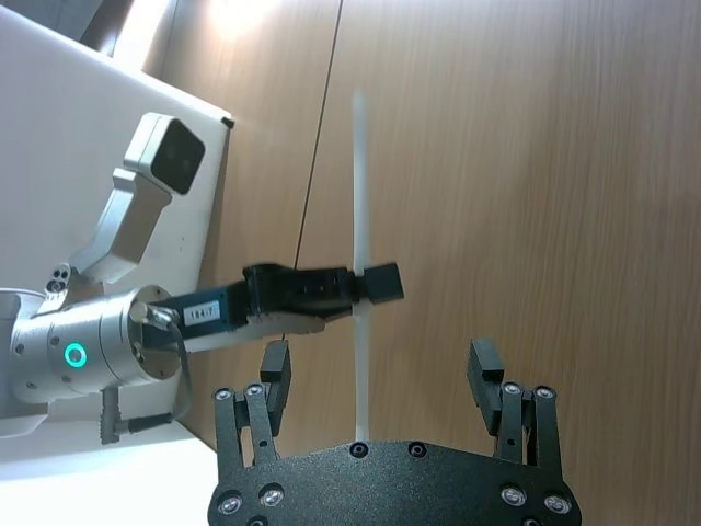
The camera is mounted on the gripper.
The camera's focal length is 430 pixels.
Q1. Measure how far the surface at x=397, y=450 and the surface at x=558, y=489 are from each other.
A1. about 4.0 centimetres

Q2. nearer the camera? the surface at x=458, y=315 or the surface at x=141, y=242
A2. the surface at x=141, y=242

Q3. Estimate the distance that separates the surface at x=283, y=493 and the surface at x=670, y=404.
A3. about 33.4 centimetres

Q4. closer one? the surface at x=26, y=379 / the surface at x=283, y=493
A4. the surface at x=283, y=493

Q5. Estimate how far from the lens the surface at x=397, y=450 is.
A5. about 11.5 centimetres

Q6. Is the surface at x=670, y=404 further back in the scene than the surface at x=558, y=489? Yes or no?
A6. yes

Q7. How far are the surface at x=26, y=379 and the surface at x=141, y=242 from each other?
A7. about 10.0 centimetres

